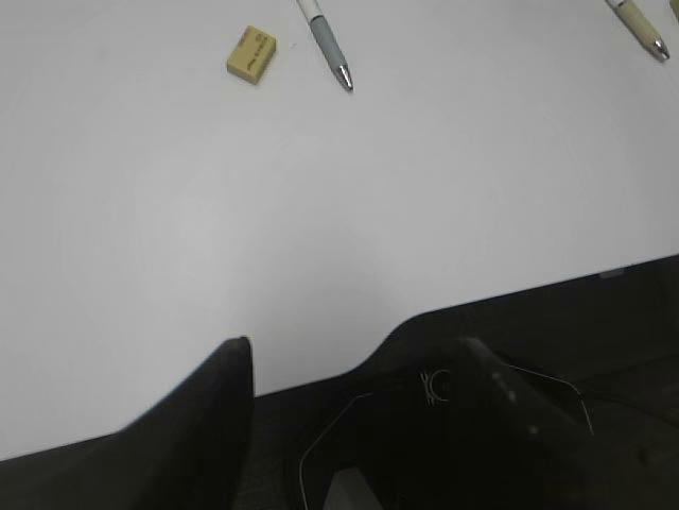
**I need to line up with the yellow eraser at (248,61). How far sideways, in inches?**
2.5 left

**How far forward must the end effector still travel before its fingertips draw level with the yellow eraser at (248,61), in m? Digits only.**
0.259

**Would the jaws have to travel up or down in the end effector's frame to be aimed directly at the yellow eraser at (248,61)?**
up

